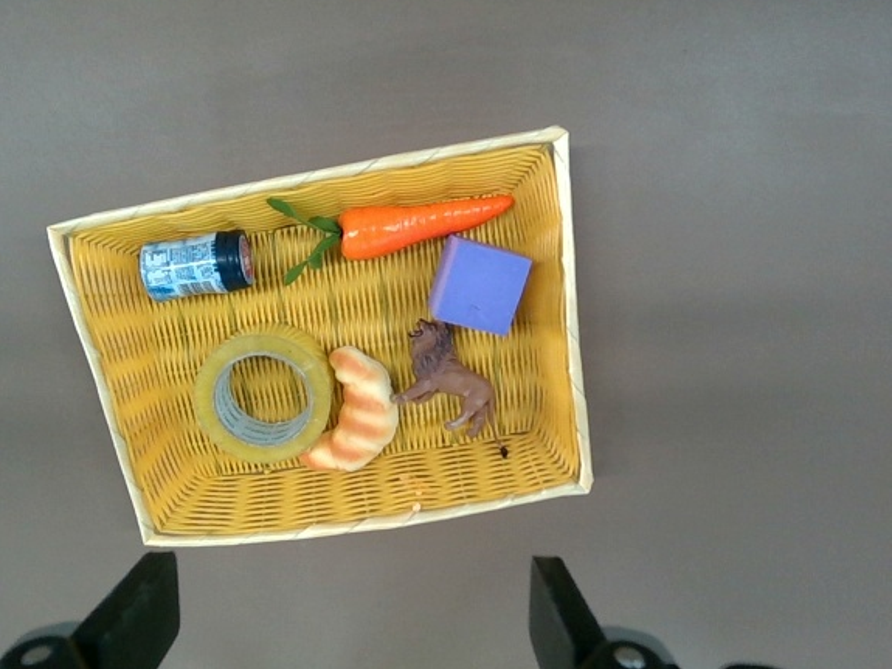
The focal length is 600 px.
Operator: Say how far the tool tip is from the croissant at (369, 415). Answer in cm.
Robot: roughly 34.4 centimeters
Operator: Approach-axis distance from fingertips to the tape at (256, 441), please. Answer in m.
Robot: roughly 0.339 meters
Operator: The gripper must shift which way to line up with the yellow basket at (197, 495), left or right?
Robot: left
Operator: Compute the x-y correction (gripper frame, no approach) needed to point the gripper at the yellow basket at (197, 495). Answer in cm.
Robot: left: 17.2 centimeters; down: 11.8 centimeters
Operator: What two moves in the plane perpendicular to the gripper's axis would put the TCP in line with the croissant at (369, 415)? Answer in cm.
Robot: left: 1.1 centimeters; down: 3.4 centimeters
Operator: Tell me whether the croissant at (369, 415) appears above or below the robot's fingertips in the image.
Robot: above
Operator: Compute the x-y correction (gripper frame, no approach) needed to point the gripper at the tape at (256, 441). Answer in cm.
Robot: left: 10.6 centimeters; down: 5.5 centimeters
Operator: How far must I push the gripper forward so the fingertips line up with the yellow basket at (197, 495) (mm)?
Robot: roughly 380 millimeters
